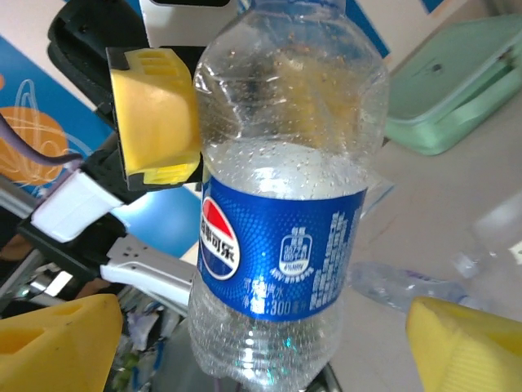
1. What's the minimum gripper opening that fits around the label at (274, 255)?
Roughly 5 centimeters
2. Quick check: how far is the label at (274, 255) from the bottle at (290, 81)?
Roughly 5 centimeters
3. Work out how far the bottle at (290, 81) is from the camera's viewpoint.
Roughly 8 centimeters
